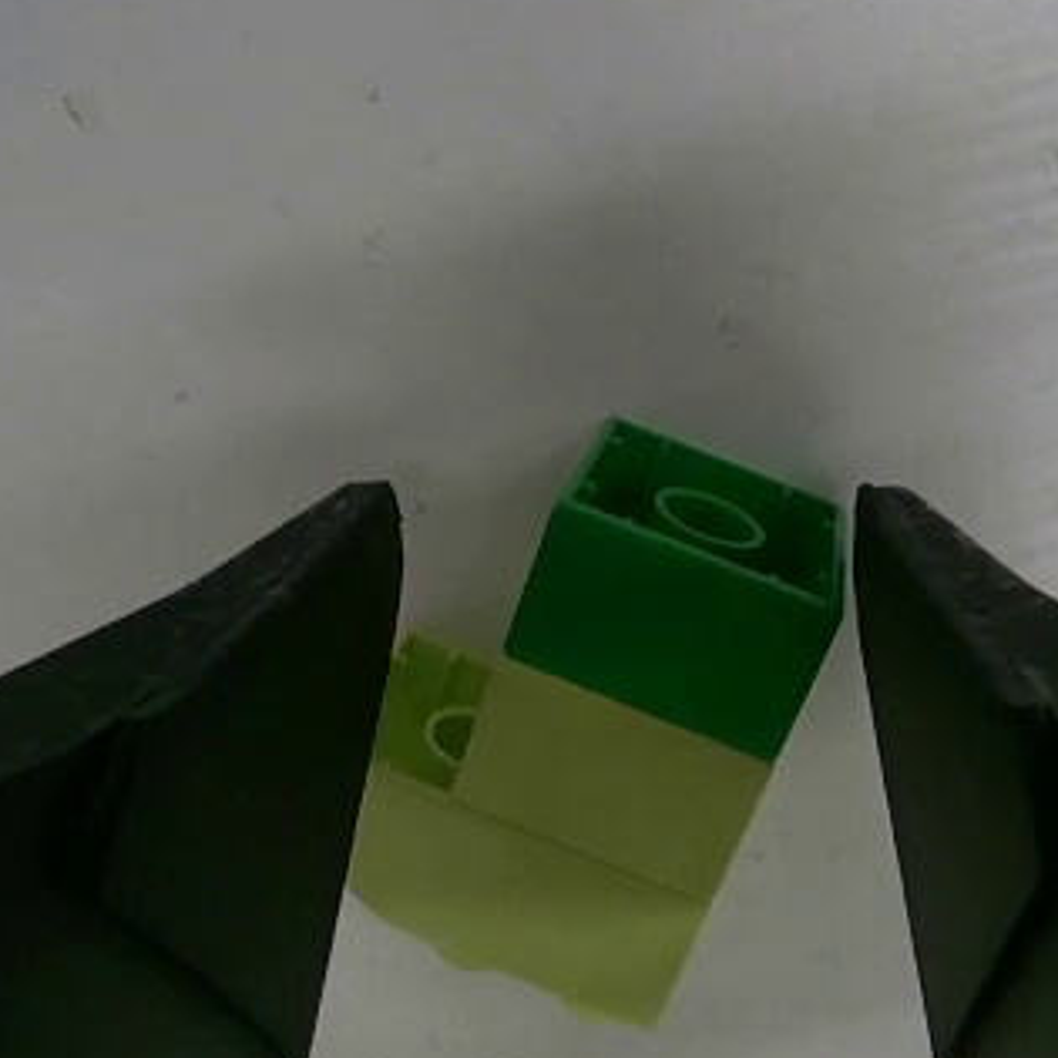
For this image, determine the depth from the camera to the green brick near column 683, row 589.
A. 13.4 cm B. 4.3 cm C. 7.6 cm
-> A
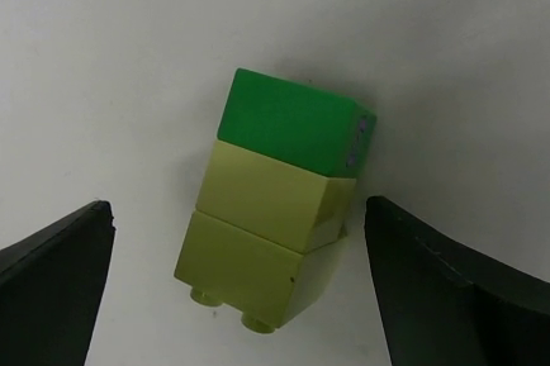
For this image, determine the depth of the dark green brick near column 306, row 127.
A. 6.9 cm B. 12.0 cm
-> B
